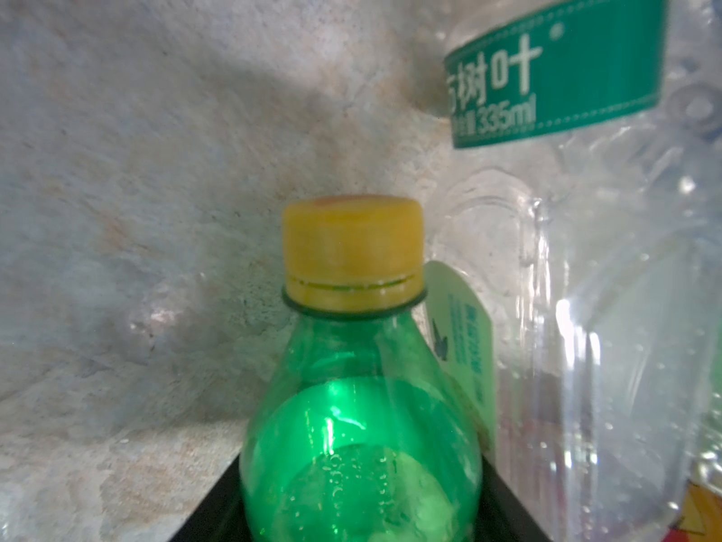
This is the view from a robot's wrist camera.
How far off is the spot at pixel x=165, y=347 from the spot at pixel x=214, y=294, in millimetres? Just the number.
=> 22
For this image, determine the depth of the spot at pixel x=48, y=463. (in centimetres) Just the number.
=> 9.2
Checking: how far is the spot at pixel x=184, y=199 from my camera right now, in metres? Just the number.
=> 0.083
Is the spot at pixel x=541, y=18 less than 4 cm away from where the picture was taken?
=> no
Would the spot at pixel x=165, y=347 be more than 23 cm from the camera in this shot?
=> no
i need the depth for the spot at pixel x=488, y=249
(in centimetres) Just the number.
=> 11.4
